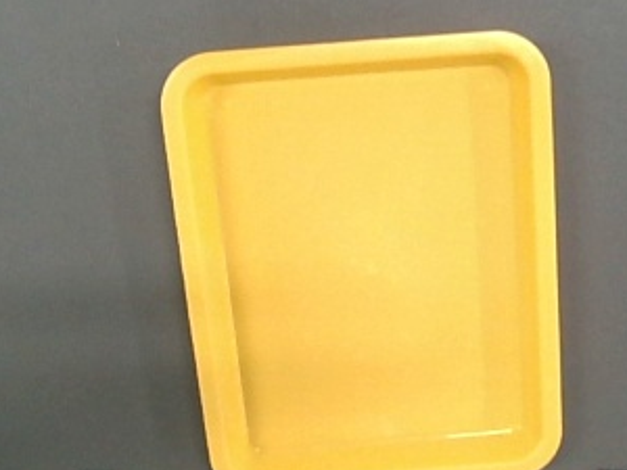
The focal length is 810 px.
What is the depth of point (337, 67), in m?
0.56
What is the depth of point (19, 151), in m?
0.59
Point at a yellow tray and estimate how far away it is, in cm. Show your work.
Pixel: (362, 186)
Edge pixels: (184, 278), (555, 252)
Apparent size = √((555 - 184)² + (278 - 252)²) = 372 px
Physical size ≈ 26.7 cm
Distance from the camera = focal length × physical size / apparent size = 810 × 26.7 / 372 = 58.1 cm
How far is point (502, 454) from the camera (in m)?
0.62
